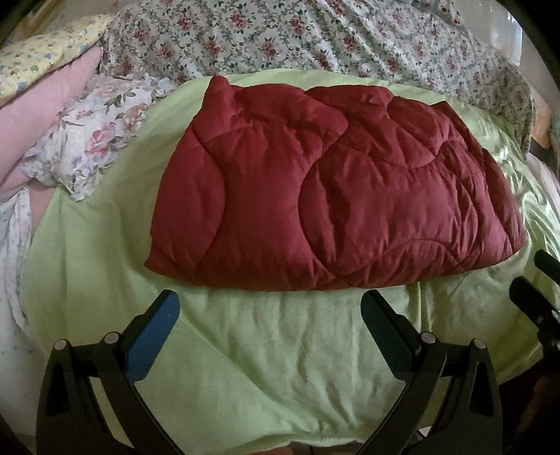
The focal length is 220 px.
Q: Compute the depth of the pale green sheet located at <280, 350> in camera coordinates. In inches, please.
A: 7.5 in
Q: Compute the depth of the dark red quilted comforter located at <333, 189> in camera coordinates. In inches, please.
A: 6.6 in
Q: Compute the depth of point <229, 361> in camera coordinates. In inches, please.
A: 7.3 in
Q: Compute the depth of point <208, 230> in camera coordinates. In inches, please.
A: 6.6 in
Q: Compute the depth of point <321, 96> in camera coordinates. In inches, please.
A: 10.4 in
